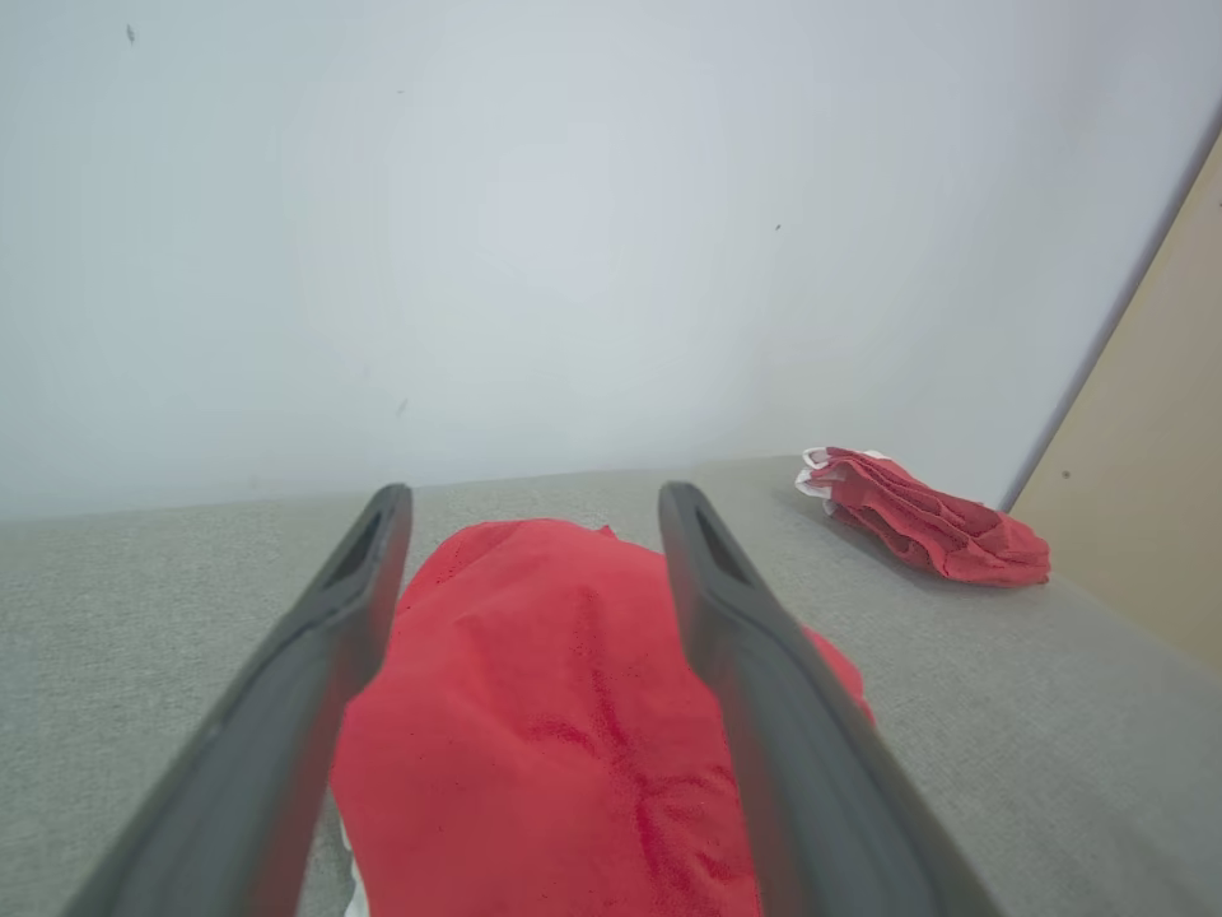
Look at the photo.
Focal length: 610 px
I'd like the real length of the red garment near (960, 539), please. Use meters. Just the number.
0.180
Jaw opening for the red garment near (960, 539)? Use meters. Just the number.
0.051
